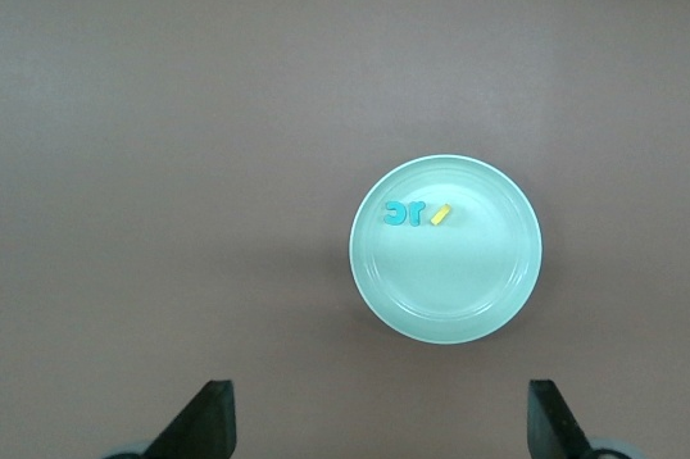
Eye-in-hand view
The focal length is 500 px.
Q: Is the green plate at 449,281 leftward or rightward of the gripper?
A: right
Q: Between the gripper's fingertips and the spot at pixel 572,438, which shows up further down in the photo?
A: the spot at pixel 572,438
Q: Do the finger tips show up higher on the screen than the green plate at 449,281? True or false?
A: false
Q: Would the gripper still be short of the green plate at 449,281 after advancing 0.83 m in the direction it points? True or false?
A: false
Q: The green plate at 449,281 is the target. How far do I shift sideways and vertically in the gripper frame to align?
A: right by 0.047 m and down by 0.054 m
